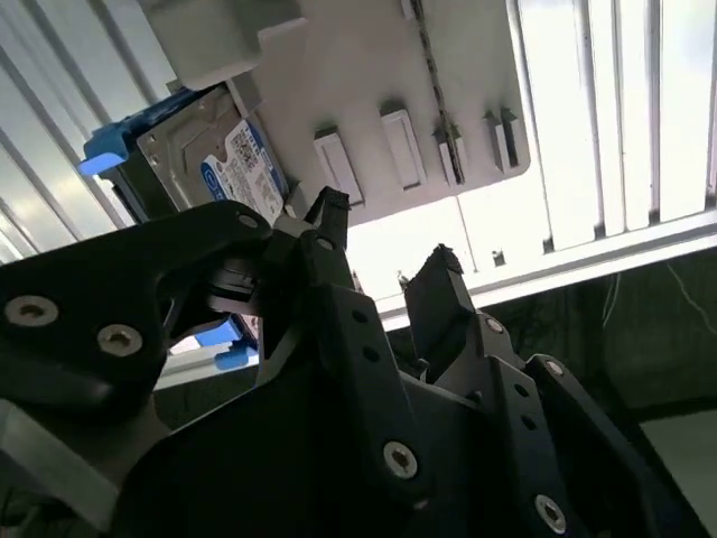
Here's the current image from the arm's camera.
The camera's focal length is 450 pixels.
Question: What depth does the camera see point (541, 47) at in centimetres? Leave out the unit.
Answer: 27.8

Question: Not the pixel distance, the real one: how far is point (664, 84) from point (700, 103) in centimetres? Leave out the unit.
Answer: 3.0

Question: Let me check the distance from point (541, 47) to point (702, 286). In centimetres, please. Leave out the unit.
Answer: 137.8

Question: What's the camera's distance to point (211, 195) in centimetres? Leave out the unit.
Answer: 20.1

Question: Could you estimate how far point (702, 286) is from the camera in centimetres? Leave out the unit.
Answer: 129.7

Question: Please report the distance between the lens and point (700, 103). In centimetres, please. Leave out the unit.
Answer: 29.2

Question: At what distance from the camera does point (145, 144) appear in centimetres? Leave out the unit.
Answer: 16.4

